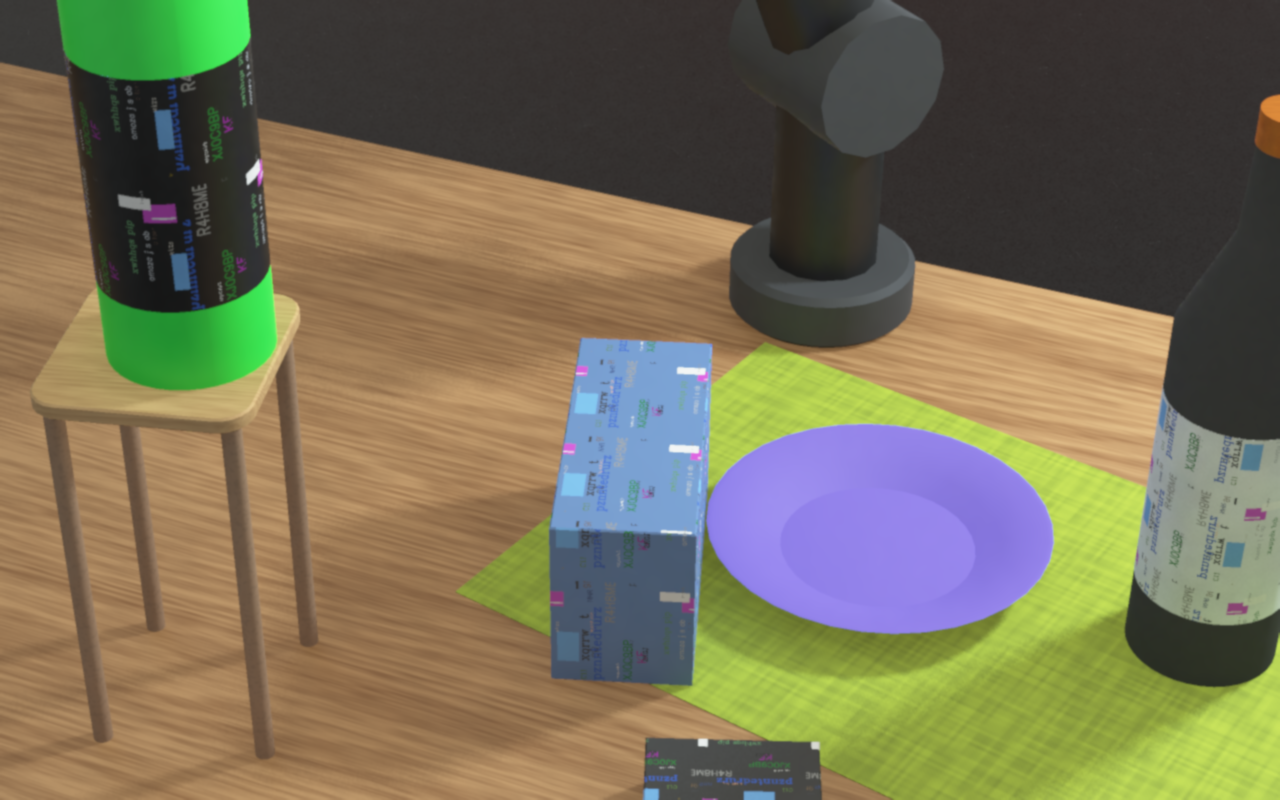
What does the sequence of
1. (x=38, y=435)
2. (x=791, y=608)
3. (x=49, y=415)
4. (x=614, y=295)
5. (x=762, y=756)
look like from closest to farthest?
(x=49, y=415), (x=762, y=756), (x=791, y=608), (x=38, y=435), (x=614, y=295)

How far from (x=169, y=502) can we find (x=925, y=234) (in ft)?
6.287

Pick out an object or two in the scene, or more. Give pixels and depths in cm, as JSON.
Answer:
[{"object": "plate", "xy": [880, 528], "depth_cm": 129.2}]

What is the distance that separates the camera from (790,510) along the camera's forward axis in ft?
4.276

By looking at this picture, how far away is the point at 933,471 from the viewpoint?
1324 millimetres

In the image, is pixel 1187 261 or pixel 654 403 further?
pixel 1187 261

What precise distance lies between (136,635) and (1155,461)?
1.694ft

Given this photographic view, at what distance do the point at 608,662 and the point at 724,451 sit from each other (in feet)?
0.686

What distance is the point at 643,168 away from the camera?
324.4 cm

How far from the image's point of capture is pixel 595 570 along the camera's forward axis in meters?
1.153

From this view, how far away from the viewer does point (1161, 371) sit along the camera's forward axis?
143.0 cm

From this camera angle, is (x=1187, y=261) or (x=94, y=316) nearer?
(x=94, y=316)

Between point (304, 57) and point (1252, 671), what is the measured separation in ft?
8.308

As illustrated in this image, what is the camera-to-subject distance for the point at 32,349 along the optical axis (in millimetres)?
1439

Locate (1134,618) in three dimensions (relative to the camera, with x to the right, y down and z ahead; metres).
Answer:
(0.249, 0.110, 1.208)

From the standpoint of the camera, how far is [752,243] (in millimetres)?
1481

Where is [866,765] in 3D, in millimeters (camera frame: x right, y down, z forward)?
(108, 174, 1145)

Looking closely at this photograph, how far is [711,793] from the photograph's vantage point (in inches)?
42.80
